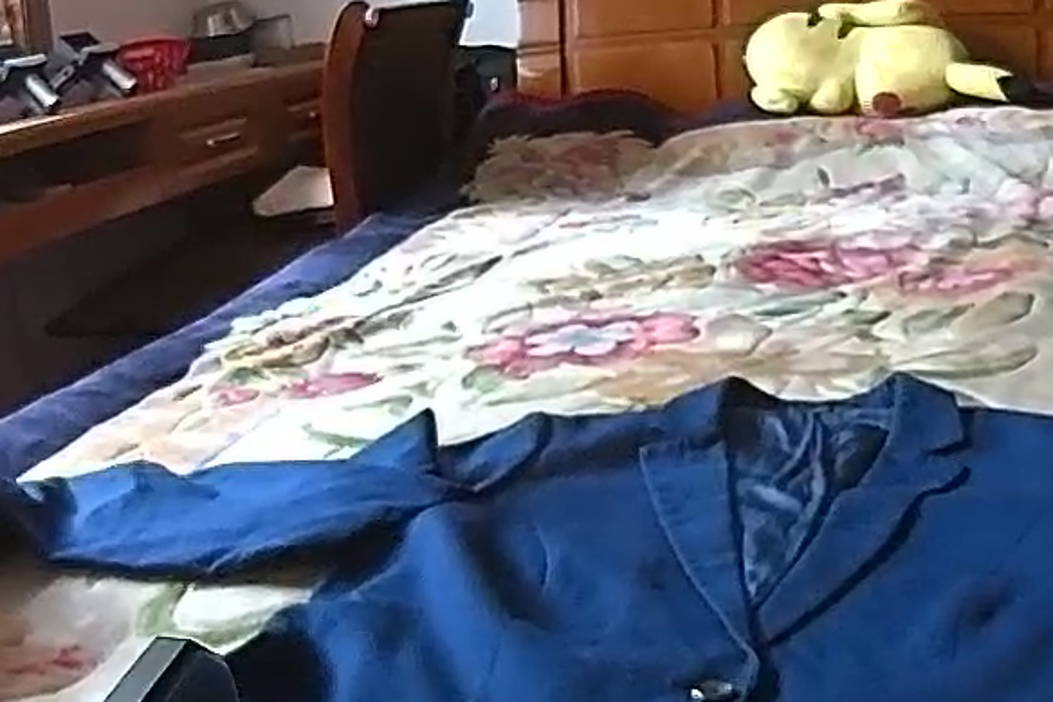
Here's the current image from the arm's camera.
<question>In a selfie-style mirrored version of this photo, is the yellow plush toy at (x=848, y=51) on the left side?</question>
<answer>yes</answer>
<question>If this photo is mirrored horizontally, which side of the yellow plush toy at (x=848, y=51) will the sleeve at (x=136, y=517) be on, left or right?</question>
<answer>right</answer>
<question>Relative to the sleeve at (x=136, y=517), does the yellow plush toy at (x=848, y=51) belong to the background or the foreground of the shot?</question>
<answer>the background</answer>
